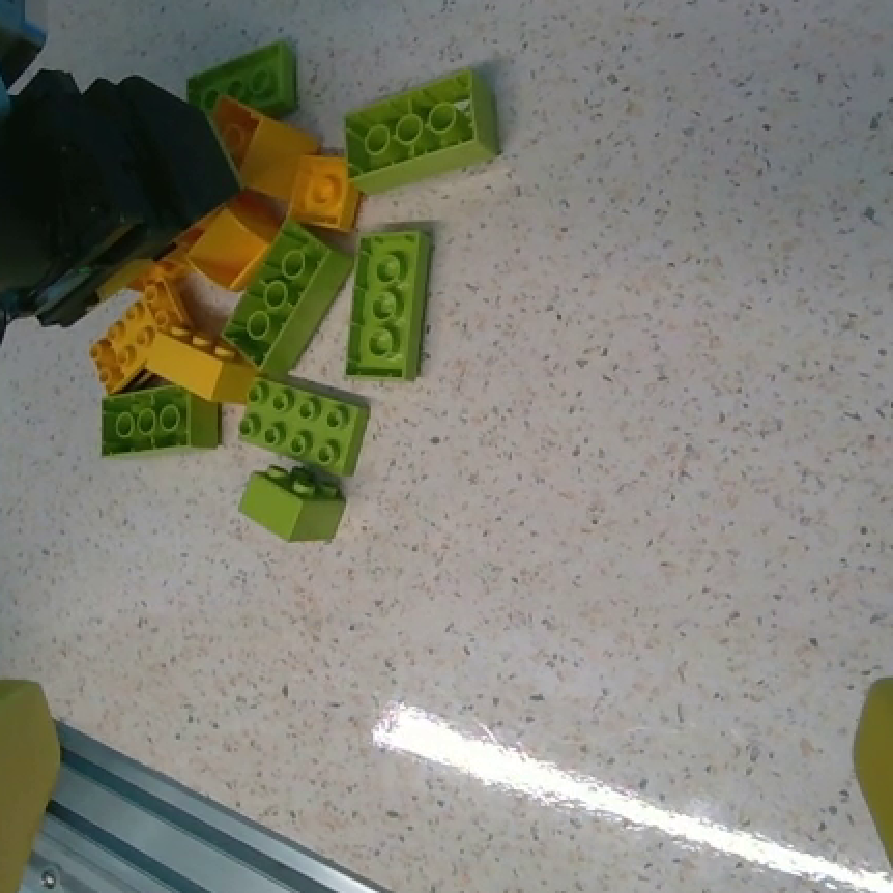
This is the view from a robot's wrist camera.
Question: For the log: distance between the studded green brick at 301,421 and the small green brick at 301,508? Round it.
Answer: A straight line from the studded green brick at 301,421 to the small green brick at 301,508 would be 5 centimeters long.

